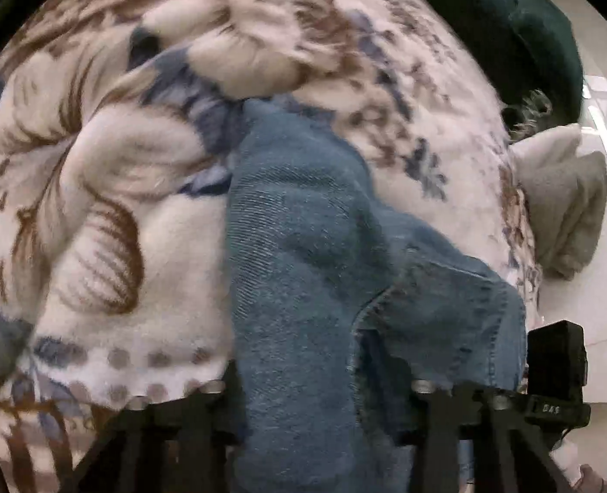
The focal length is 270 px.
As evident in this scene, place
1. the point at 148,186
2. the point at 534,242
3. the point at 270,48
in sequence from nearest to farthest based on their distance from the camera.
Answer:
the point at 148,186, the point at 270,48, the point at 534,242

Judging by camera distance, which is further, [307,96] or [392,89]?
[392,89]

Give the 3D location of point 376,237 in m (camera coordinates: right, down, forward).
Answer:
(0.032, -0.004, 0.114)

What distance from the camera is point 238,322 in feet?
0.31

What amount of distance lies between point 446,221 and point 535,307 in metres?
0.46

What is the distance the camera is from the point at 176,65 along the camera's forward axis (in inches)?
4.33

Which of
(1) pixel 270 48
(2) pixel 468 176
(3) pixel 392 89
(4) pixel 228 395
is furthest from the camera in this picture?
(2) pixel 468 176

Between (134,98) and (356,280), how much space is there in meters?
0.14

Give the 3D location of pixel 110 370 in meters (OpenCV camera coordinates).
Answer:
(-0.083, 0.050, 0.081)

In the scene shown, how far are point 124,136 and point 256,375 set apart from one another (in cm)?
11.9

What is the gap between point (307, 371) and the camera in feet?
0.27

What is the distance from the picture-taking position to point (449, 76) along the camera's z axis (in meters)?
0.29

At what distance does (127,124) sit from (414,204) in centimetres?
19.7

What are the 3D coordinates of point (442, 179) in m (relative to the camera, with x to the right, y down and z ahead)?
(0.130, -0.065, 0.221)

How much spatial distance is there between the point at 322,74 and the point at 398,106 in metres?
0.08

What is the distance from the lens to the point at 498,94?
468 millimetres

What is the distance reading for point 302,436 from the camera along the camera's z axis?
7.2 cm

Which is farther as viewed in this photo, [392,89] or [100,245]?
[392,89]

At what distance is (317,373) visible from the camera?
8.4cm

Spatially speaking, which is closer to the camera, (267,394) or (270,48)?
(267,394)

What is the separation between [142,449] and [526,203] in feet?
2.08

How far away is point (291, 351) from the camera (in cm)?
8.6

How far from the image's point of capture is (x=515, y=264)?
0.32m
